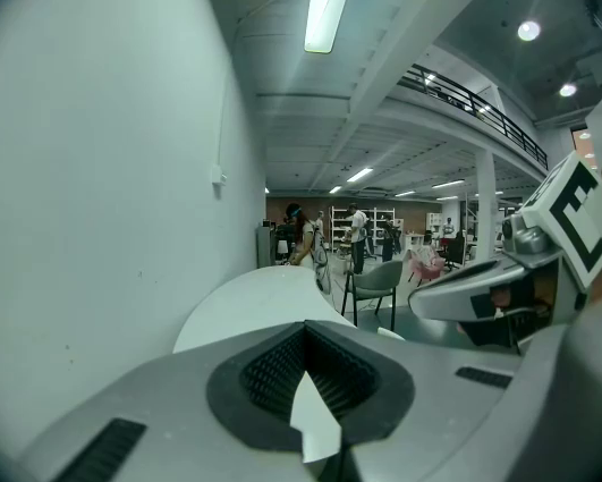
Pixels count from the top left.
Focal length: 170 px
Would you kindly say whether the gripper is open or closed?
It looks open.
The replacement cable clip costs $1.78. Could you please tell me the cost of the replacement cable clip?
The replacement cable clip costs $1.78.
What is the depth value of the spot at (354, 192)?
503.8cm
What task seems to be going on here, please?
No clear task; the gripper holds nothing
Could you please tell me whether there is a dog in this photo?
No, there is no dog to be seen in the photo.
